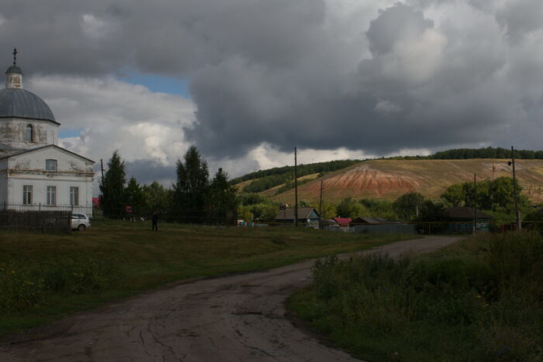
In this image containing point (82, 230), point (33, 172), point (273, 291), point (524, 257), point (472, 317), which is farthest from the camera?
point (33, 172)

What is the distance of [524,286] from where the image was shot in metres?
13.9

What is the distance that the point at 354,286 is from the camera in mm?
14708

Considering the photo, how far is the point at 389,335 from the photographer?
11012mm

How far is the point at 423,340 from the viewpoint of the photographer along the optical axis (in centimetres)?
1044

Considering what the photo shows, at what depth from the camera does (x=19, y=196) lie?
50562 millimetres

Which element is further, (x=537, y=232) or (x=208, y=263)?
(x=208, y=263)

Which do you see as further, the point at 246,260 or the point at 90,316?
the point at 246,260

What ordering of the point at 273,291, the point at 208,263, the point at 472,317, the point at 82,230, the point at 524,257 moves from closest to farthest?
1. the point at 472,317
2. the point at 524,257
3. the point at 273,291
4. the point at 208,263
5. the point at 82,230

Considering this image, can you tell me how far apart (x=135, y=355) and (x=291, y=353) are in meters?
2.71

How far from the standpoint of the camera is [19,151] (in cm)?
5350

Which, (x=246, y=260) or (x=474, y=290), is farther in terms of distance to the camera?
(x=246, y=260)

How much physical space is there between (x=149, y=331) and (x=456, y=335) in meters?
6.27

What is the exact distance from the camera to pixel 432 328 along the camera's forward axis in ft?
37.8

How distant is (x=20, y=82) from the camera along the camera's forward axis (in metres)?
57.5

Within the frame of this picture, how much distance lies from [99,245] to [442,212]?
2180 inches

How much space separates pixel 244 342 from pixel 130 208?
55159mm

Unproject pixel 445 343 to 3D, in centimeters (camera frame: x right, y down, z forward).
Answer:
(314, 293, 1009)

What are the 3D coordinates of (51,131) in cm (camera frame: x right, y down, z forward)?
(-2192, -492, 5626)

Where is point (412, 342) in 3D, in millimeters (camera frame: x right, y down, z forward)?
(2618, 2986, 10394)

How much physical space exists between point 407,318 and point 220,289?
28.7 feet

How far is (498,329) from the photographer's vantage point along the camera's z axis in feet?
31.5

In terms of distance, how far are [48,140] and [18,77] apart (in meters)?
7.69
